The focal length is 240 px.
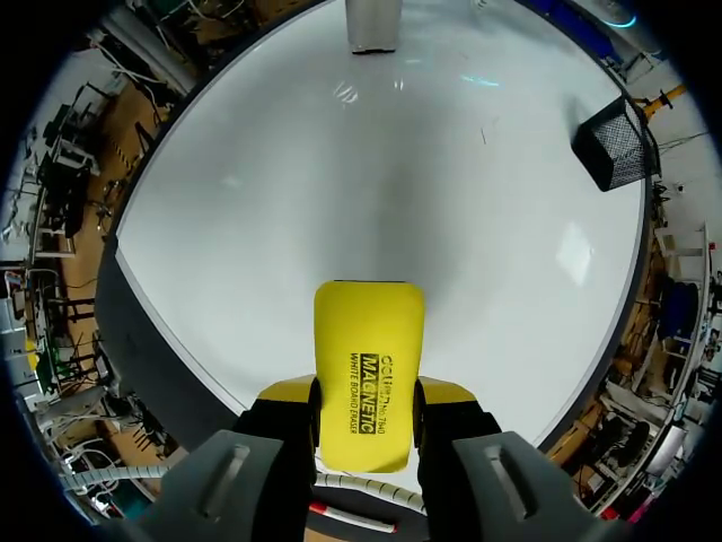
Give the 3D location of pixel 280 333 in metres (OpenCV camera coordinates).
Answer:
(-0.069, 0.046, 0.177)

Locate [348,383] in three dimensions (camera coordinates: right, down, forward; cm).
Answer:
(-0.8, 4.6, 9.5)

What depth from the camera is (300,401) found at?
3.04 inches

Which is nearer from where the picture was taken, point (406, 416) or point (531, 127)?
point (406, 416)

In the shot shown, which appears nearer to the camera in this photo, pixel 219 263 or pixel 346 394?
pixel 346 394

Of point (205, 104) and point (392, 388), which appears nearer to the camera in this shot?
point (392, 388)

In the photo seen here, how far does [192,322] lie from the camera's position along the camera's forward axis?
0.180 m

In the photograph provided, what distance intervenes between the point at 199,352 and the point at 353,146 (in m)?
0.236

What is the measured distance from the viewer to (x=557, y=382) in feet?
0.555

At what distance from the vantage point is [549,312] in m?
0.169

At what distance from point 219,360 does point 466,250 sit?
23.5cm

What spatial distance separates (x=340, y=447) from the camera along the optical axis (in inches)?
3.56

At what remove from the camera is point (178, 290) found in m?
0.181

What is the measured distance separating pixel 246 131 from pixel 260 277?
0.468 feet

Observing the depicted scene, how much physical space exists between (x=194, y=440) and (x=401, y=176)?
373mm

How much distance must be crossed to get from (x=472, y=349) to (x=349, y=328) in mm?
121

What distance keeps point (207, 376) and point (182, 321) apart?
6.0cm

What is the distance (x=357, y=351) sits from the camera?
0.103 meters

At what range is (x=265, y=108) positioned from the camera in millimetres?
175

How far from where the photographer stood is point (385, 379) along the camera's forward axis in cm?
9.6

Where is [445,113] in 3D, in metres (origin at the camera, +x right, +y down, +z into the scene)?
(0.070, -0.146, 0.169)
